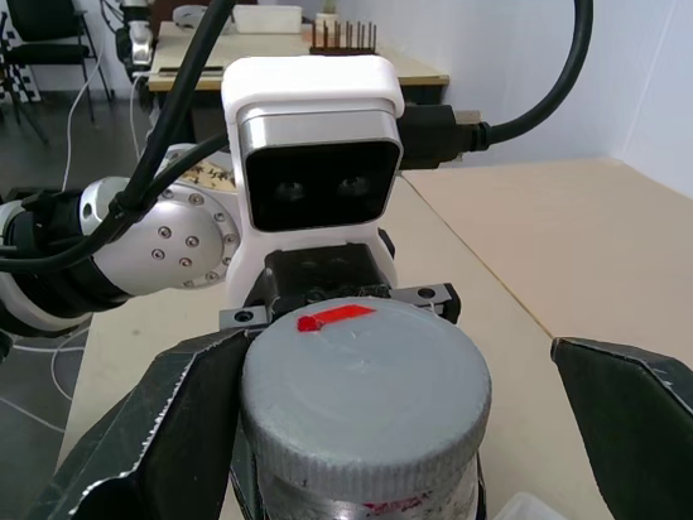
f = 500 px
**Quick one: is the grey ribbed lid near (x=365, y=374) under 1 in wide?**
Nope.

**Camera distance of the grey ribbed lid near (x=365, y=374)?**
Around 3.6 in.

